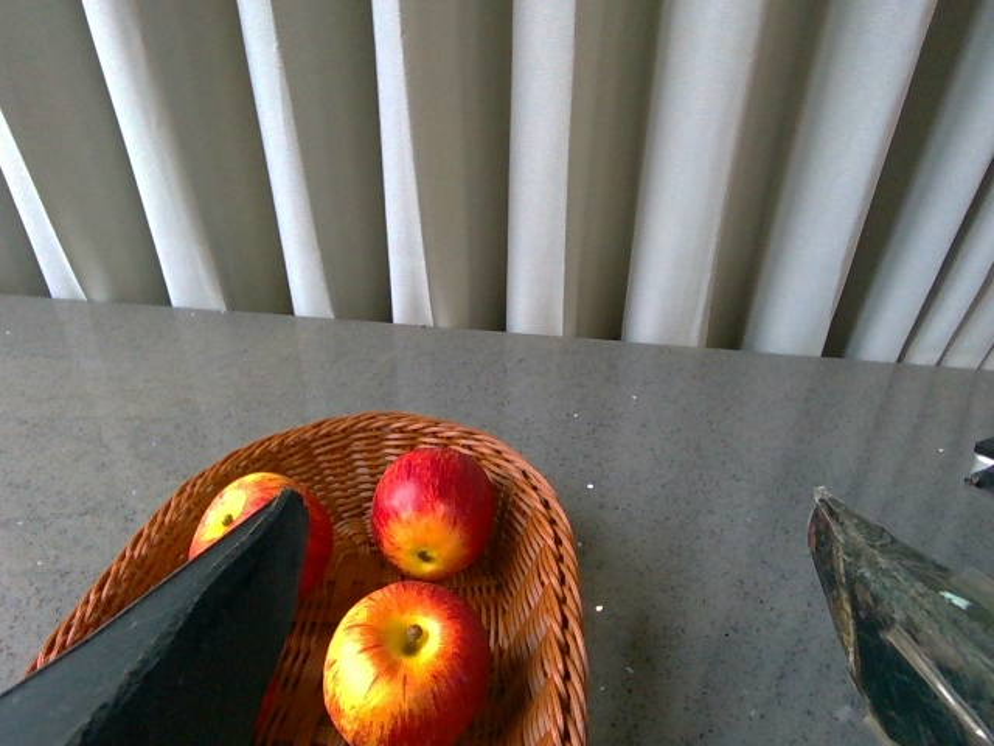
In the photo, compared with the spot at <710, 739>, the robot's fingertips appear higher.
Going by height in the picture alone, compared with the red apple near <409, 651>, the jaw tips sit higher.
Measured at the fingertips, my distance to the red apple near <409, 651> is 7 inches.
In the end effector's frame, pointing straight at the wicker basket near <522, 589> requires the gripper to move down.
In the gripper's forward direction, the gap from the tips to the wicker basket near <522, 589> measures 6 inches.
